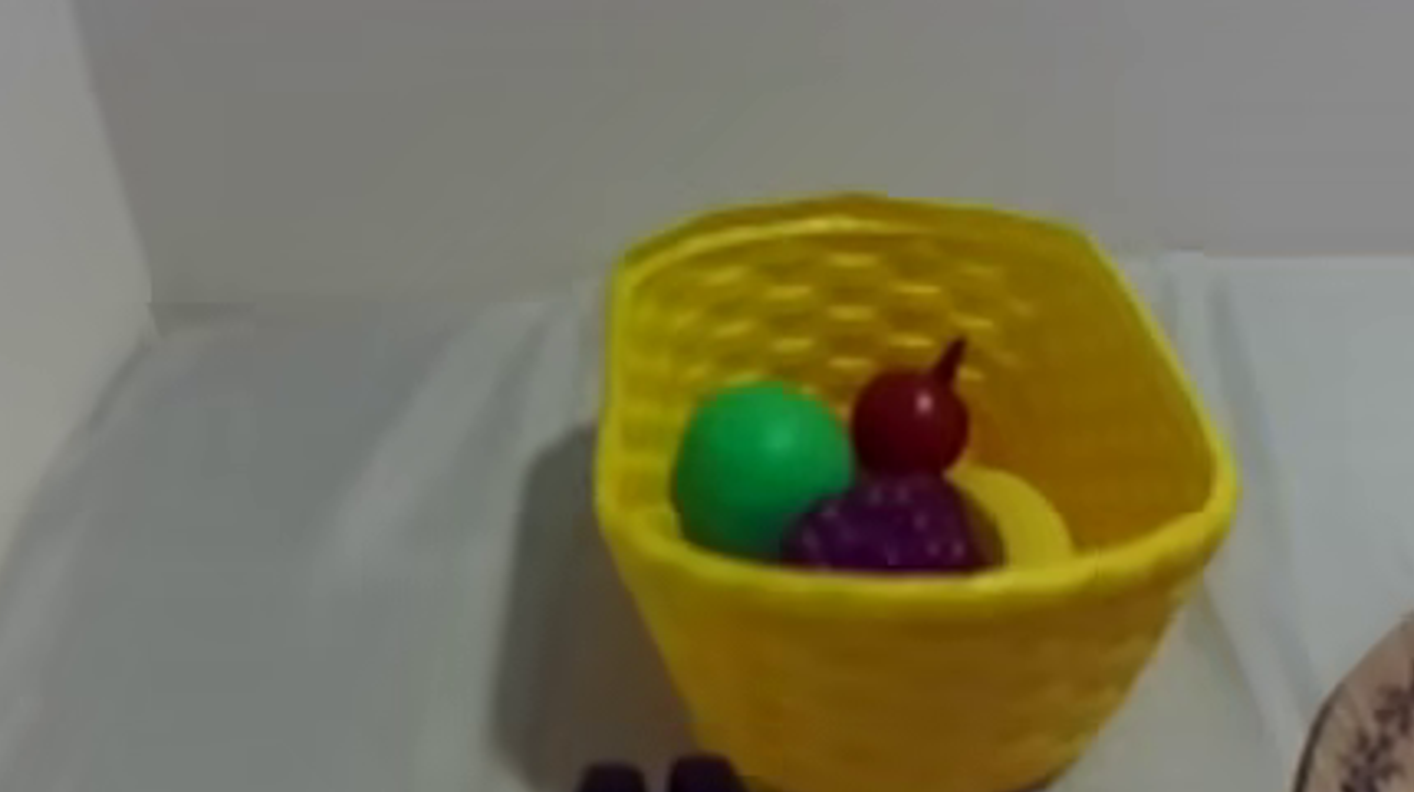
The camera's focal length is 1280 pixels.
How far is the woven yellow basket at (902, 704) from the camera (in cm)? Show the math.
Physical size ≈ 17.5 cm
Edge pixels: (593, 484), (1226, 534)
Apparent size = √((1226 - 593)² + (534 - 484)²) = 635 px
Distance from the camera = focal length · physical size / apparent size = 1280 · 17.5 / 635 = 35.3 cm
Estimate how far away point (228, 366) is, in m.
0.69
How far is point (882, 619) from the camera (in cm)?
31.1
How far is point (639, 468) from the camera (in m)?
0.42
